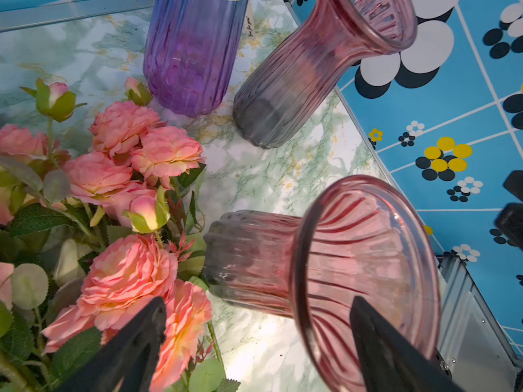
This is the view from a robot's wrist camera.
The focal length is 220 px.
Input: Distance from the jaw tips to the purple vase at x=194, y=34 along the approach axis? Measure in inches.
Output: 7.1
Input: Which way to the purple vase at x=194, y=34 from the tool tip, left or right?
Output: left
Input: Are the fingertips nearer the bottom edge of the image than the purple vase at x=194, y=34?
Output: yes
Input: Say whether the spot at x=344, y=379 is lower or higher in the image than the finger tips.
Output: lower
